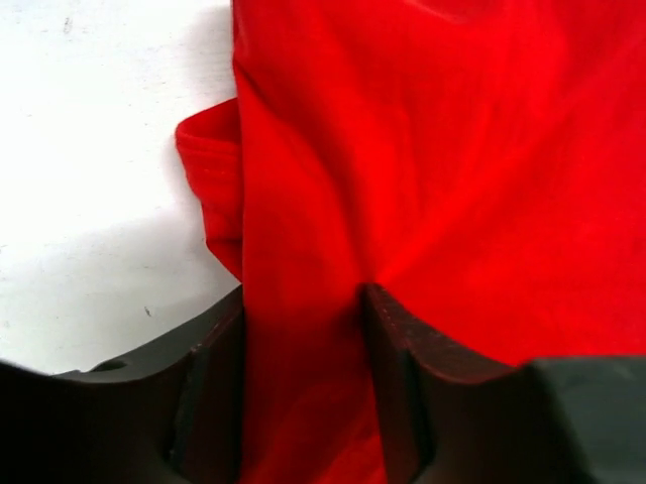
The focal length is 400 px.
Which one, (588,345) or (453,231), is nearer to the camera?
(453,231)

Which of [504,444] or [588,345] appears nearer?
[504,444]

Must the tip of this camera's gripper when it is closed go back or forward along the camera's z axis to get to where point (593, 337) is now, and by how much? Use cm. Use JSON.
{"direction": "forward", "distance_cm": 2.0}

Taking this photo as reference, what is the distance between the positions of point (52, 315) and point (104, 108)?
0.079m

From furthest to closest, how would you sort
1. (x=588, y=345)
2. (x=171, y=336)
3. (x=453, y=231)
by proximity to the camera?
(x=588, y=345)
(x=453, y=231)
(x=171, y=336)

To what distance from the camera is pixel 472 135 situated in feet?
0.453

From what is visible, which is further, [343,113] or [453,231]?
[453,231]

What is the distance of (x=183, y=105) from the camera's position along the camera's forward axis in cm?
13.8

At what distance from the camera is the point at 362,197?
0.130 m

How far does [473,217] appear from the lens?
14.7 cm

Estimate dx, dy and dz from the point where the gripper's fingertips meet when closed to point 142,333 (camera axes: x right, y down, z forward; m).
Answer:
(-0.065, 0.017, 0.003)

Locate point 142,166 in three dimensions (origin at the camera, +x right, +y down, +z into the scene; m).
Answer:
(-0.065, -0.029, 0.140)

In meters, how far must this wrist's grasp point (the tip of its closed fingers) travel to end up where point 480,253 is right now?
0.066

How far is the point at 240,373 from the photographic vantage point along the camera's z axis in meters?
0.118

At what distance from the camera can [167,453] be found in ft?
0.217

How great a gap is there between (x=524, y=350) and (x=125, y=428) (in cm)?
15.7

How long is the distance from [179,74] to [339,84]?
2.25 inches

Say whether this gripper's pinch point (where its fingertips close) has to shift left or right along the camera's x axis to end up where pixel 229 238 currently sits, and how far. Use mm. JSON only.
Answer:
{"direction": "left", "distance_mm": 27}

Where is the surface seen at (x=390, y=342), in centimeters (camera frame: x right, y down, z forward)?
(1.5, 2.3, 9.5)

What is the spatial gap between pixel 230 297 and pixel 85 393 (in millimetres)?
81

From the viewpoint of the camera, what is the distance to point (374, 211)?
13.3 centimetres

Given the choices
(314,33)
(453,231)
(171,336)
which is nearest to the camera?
(171,336)

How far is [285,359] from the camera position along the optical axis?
13.1cm

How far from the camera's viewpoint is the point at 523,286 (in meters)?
0.157

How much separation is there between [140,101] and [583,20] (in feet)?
0.525

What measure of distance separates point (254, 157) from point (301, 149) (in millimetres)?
15

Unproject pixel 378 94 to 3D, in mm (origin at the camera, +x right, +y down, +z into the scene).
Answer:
(17, -50, 129)
